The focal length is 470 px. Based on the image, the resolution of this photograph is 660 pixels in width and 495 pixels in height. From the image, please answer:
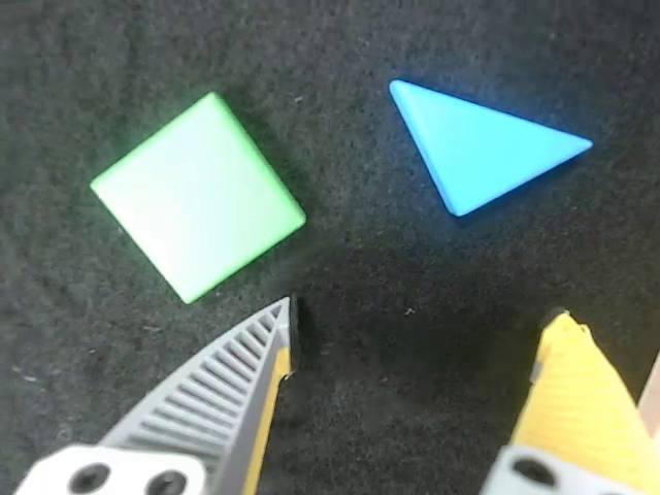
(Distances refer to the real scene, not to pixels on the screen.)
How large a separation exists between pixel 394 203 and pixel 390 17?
43 mm

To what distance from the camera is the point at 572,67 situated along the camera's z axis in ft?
0.362

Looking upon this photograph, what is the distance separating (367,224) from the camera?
0.118 meters

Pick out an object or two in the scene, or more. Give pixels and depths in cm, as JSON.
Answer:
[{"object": "light blue triangle", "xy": [480, 144], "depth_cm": 10.5}, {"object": "green square", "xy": [197, 197], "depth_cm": 10.6}]

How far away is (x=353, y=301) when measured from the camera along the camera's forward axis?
0.123m

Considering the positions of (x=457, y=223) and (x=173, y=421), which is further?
(x=457, y=223)

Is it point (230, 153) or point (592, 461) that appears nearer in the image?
point (592, 461)

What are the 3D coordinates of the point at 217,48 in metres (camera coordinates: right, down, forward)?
(-0.023, -0.044, 0.108)

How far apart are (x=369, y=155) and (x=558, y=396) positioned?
65mm

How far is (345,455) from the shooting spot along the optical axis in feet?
0.438

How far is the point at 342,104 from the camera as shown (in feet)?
0.365

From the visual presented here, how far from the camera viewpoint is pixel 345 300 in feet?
0.403

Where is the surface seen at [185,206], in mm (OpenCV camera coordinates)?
(-30, -8, 106)

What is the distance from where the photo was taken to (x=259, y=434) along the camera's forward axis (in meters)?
0.091

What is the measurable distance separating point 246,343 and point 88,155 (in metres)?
0.059

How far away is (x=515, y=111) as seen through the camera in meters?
0.113

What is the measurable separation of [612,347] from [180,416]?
4.41 inches
